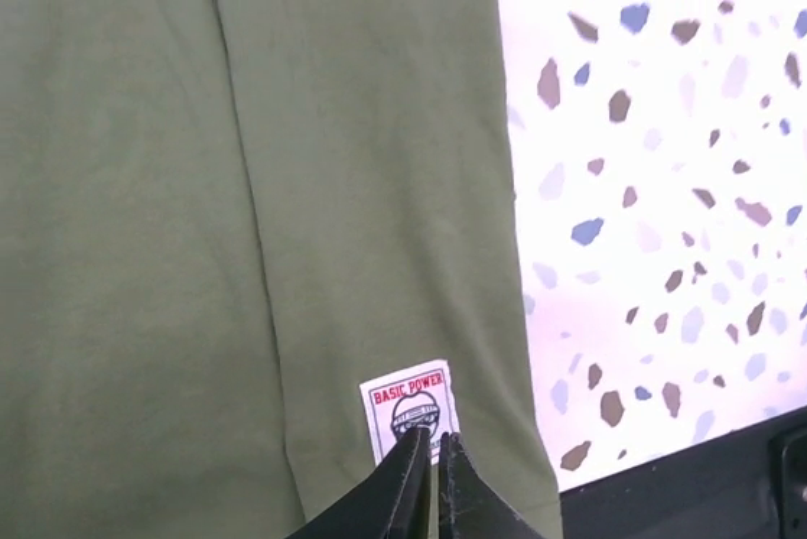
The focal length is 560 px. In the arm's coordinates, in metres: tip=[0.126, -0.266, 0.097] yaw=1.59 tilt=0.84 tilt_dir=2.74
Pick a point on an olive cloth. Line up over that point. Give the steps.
Olive cloth: at (256, 198)
Spot straight below the gripper: (354, 393)
Error right in the picture: about -0.036 m
Error up in the picture: about 0.073 m
Picture right, in the arm's axes = (cos(yaw), sin(yaw)) = (cos(1.59), sin(1.59)) = (-0.019, 1.000)
Picture up, in the arm's axes = (-sin(yaw), cos(yaw)) = (-1.000, -0.019)
Move = error right * picture right + error up * picture up = -0.036 * (-0.019, 1.000) + 0.073 * (-1.000, -0.019) = (-0.072, -0.037) m
Goal = tip + move = (0.126, -0.266) + (-0.072, -0.037) = (0.054, -0.303) m
Distance to move = sqrt((-0.072)^2 + (-0.037)^2) = 0.081 m
Lined up before the move (within 0.02 m)? 0.081 >= 0.02, so no
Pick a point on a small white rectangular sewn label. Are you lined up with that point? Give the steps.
Small white rectangular sewn label: at (406, 398)
Spot straight below the gripper: (354, 393)
Error right in the picture: about 0.022 m
Error up in the picture: about -0.003 m
Picture right, in the arm's axes = (cos(yaw), sin(yaw)) = (cos(1.59), sin(1.59)) = (-0.019, 1.000)
Picture up, in the arm's axes = (-sin(yaw), cos(yaw)) = (-1.000, -0.019)
Move = error right * picture right + error up * picture up = 0.022 * (-0.019, 1.000) + (-0.003) * (-1.000, -0.019) = (0.003, 0.022) m
Goal = tip + move = (0.126, -0.266) + (0.003, 0.022) = (0.129, -0.244) m
Distance to move = sqrt(0.003^2 + 0.022^2) = 0.022 m
Lined up (within 0.02 m)? 0.022 >= 0.02, so no
